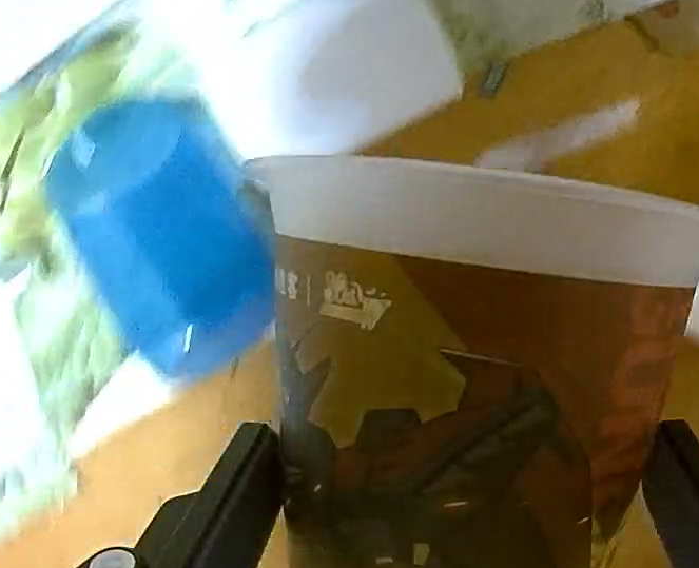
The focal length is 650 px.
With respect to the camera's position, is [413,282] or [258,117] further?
[258,117]

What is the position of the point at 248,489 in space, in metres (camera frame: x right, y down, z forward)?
(-0.017, 0.033, 0.101)

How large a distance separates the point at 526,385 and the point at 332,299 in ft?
0.097

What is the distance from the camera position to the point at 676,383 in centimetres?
23.8

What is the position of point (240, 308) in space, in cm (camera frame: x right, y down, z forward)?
(-4.3, 1.0, 25.5)

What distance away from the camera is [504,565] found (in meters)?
0.090

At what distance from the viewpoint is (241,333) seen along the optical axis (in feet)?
0.859

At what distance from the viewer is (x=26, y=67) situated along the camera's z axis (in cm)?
20.0

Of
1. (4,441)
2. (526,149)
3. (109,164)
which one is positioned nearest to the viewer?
(109,164)

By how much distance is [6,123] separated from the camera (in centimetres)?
21.8

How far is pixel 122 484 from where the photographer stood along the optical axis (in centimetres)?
27.7

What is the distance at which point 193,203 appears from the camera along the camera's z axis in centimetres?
24.7

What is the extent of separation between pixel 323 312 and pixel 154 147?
0.586 feet

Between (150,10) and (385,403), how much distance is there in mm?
182

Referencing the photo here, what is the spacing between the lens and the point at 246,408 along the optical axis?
272mm

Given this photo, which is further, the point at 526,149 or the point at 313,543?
the point at 526,149

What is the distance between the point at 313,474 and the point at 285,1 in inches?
7.70

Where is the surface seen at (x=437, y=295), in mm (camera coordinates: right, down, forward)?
(11, 2, 84)

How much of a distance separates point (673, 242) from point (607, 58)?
22.4cm

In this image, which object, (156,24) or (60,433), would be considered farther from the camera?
(60,433)

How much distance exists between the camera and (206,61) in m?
0.243

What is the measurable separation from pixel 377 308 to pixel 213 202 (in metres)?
0.176

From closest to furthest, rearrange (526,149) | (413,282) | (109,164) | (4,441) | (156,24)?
(413,282) < (156,24) < (109,164) < (526,149) < (4,441)
